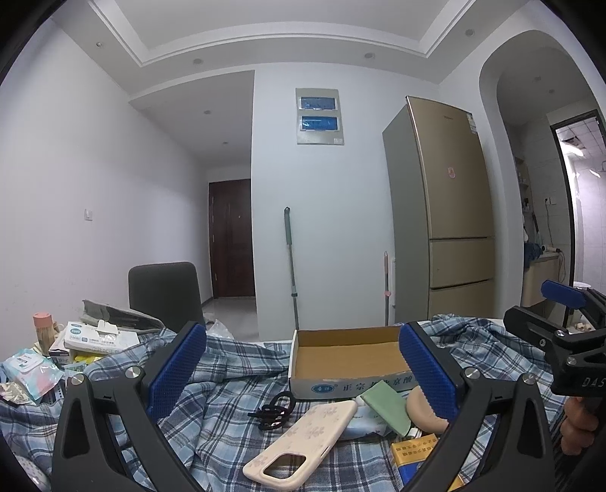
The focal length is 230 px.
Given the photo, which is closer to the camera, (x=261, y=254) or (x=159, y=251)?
(x=261, y=254)

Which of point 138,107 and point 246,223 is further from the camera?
point 246,223

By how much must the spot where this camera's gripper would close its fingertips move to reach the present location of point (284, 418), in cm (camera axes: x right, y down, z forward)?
(-2.2, 17.0, 11.0)

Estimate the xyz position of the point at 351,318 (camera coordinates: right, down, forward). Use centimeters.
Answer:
(33.0, 43.0, 152.2)

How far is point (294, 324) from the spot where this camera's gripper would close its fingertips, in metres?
1.434

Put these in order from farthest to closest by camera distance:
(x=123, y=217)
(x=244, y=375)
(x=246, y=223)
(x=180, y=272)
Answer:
1. (x=246, y=223)
2. (x=123, y=217)
3. (x=180, y=272)
4. (x=244, y=375)

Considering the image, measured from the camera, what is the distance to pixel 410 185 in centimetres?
118.4

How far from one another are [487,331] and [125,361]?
653 mm

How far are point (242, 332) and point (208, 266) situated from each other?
190.6 centimetres

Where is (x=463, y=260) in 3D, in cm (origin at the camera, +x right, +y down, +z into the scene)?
(86.8, 2.6, 103.9)

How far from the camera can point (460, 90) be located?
1.244 meters

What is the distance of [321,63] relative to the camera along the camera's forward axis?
4.720 ft

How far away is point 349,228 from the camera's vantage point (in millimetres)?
1509

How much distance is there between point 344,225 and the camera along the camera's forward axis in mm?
1507

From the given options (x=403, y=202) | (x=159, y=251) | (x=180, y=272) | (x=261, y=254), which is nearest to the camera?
(x=180, y=272)

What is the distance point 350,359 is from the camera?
41.1 cm

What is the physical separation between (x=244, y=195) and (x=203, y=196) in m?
0.750

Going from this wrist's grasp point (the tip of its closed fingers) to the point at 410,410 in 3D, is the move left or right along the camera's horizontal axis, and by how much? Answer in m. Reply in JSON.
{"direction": "right", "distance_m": 0.126}

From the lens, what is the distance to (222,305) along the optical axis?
3.614 metres

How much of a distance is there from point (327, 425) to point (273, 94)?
188.1 cm

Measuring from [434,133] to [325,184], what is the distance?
0.785m

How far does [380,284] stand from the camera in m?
1.529

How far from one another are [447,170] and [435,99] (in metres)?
1.183

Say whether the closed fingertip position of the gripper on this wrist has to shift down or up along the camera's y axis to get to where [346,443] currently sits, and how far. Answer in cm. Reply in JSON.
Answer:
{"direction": "down", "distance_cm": 17.9}

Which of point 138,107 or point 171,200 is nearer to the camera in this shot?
point 138,107

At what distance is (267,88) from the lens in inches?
56.36

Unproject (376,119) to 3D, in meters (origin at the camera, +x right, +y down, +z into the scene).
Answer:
(0.560, -1.029, 1.483)
